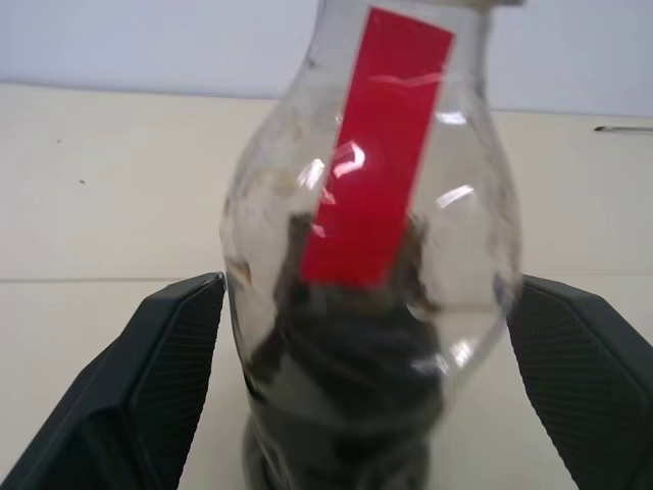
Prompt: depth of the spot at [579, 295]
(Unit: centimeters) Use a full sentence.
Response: The camera's distance to the spot at [579, 295] comes out to 7.7 centimetres.

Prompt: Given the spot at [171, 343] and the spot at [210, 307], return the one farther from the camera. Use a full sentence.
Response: Between the spot at [171, 343] and the spot at [210, 307], the greater distance from the camera belongs to the spot at [210, 307].

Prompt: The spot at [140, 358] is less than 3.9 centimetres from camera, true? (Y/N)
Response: N

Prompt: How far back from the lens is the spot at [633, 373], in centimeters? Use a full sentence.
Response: From where the picture was taken, the spot at [633, 373] is about 6.0 centimetres away.

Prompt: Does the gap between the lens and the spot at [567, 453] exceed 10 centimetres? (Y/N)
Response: N

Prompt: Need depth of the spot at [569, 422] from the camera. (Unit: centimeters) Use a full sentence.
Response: By my estimate, the spot at [569, 422] is 7.2 centimetres from the camera.

